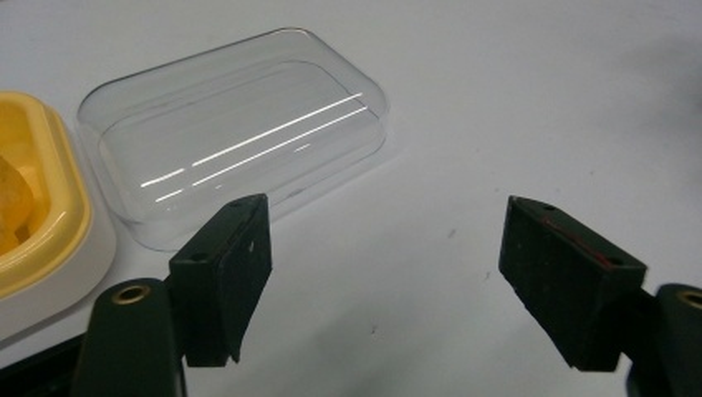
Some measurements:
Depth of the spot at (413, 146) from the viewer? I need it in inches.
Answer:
7.3 inches from the camera.
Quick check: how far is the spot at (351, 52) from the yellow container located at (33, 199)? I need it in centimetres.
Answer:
About 18.7 centimetres apart.
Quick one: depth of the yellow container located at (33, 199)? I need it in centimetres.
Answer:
13.2 centimetres.
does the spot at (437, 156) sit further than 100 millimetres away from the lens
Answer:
yes
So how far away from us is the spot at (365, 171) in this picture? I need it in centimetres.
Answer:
Maybe 17.5 centimetres.
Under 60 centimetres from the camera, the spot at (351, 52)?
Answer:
yes
